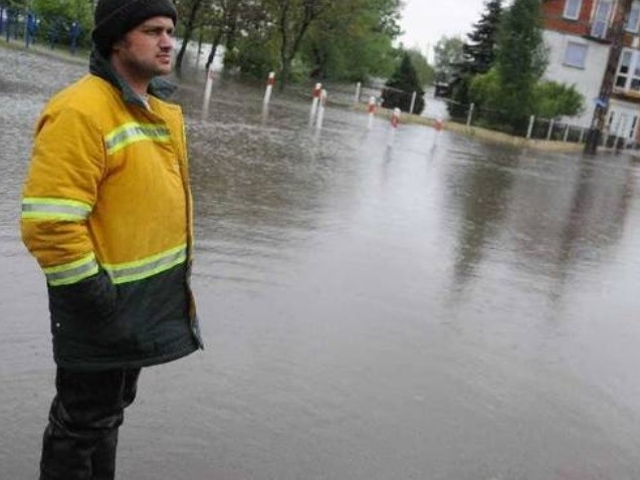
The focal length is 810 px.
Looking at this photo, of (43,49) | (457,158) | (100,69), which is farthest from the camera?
(43,49)

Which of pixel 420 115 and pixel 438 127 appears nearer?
pixel 438 127

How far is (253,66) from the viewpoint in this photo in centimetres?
4694

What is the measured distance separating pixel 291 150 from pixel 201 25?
1129 inches

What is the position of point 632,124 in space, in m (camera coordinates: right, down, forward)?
(20.44, -7.60, 52.46)

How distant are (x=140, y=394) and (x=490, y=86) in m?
34.0

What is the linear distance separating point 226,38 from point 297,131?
90.4 ft

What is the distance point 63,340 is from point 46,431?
42 cm

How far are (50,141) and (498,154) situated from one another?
23.6 m

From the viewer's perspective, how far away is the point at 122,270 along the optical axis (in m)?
2.65

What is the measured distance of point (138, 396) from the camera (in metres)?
4.14

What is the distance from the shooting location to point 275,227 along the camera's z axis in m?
8.46

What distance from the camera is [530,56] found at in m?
35.0

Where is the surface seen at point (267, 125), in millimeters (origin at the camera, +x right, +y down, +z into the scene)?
(-1262, -2788, 19846)

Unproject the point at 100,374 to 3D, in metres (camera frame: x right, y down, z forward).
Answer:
(-0.73, 0.45, 2.76)

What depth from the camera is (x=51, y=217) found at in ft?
7.89

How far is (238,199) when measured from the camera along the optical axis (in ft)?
31.5

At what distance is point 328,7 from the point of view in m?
42.5

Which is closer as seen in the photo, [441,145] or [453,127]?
[441,145]

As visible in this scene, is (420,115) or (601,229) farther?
(420,115)

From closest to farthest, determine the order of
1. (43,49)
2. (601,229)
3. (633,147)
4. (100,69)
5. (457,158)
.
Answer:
(100,69)
(601,229)
(457,158)
(43,49)
(633,147)

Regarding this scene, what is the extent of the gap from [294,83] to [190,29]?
10539 millimetres

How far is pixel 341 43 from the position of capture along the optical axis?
53784 mm
